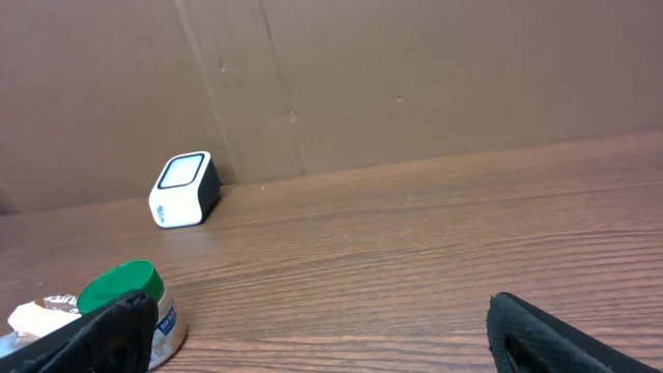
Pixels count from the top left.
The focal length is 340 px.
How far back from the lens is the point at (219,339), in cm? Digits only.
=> 33.2
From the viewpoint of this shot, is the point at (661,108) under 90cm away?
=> yep
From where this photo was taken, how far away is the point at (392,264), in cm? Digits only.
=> 37.7
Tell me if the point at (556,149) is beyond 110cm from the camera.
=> nope
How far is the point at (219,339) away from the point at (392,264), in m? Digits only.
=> 0.196
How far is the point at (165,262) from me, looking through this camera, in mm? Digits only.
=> 479
